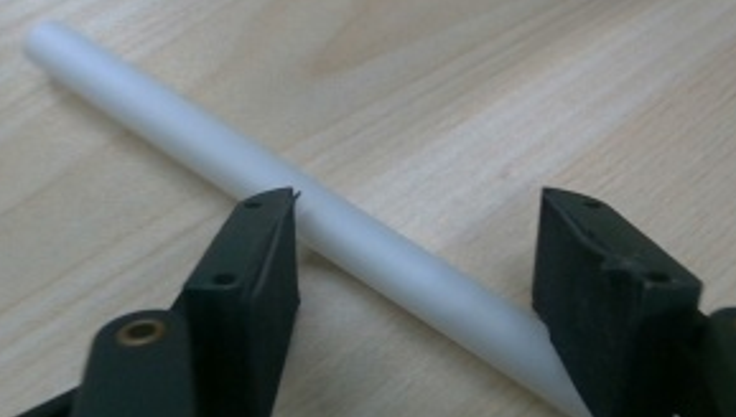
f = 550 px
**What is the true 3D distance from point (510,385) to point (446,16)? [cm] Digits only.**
9.0

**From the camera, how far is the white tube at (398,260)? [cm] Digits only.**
10.5

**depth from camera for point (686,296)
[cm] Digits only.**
6.4

